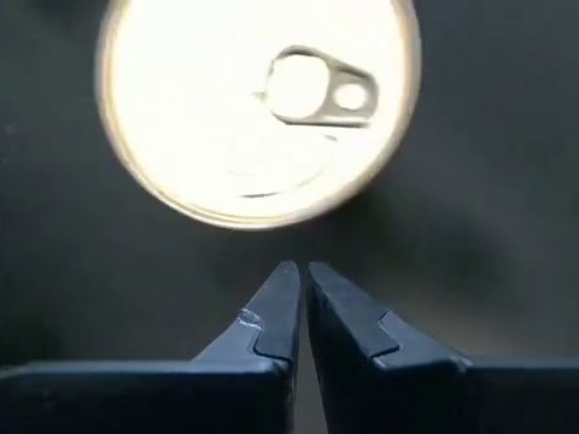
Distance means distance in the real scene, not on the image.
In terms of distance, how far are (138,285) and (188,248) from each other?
28 mm

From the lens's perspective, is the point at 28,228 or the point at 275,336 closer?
the point at 275,336

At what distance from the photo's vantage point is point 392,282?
0.498ft

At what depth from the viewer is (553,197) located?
14.4 centimetres

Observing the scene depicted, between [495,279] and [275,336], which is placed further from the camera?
[495,279]

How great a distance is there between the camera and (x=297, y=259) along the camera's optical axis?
155 mm

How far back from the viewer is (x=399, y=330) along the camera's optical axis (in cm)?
6.7

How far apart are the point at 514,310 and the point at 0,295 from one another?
218 millimetres

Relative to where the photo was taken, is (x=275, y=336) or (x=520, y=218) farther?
(x=520, y=218)

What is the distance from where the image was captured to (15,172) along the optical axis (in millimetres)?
167

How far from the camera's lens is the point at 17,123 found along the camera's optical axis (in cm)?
16.6

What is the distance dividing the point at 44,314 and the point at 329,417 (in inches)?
5.82

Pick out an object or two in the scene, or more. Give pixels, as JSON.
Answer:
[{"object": "lid", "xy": [258, 103]}]

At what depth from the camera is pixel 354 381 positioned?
67mm

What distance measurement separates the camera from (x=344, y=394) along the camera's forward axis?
73 millimetres

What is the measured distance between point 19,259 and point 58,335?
0.039 m

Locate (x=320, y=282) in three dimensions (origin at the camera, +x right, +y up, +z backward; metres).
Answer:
(0.007, -0.015, -0.088)

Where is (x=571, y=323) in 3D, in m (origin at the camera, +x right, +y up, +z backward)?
(0.103, -0.039, -0.146)
